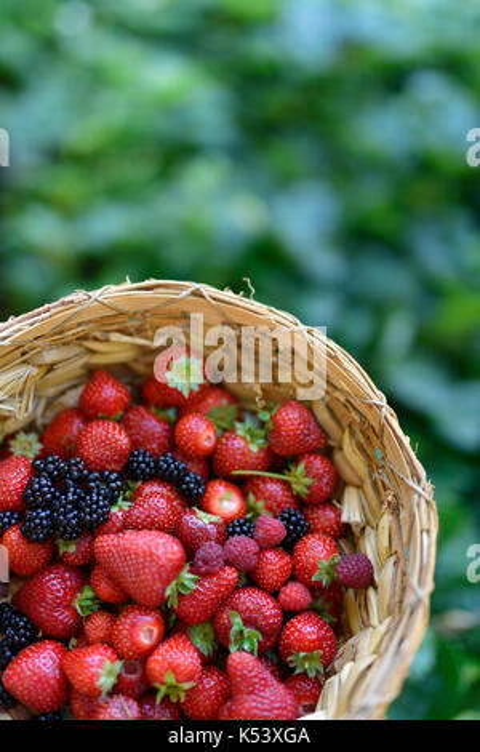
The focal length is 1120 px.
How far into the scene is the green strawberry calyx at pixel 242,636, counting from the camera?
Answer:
Approximately 53.6 cm.
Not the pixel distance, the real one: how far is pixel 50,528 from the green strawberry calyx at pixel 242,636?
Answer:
Approximately 10.7 cm.
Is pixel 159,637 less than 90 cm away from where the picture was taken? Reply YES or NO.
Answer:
YES.
